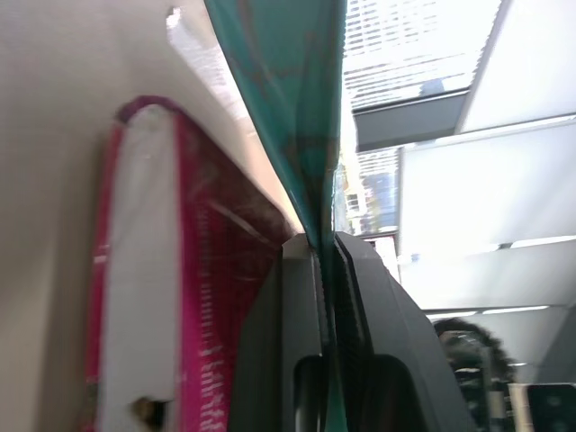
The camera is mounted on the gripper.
**Question:** At what distance from the camera does pixel [85, 274] appear?
**Answer:** 0.092 meters

**Question:** At what distance from the camera does pixel [227, 46] appear?
**Answer:** 0.086 meters

**Question:** At what distance from the camera does pixel [382, 270] appear?
**Answer:** 0.075 meters

**Question:** At what distance from the camera does pixel [199, 250] appear?
**Answer:** 0.095 meters

**Question:** At what distance from the camera does pixel [165, 357] appear?
**Answer:** 0.080 meters

